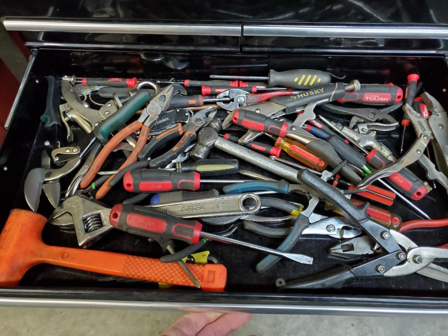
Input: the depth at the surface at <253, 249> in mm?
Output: 722 mm
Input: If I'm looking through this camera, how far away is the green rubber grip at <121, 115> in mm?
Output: 794 mm
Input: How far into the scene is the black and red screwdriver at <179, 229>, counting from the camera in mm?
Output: 690 mm
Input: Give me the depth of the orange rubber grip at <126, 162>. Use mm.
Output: 780 mm
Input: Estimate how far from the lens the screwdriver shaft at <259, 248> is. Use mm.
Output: 712 mm
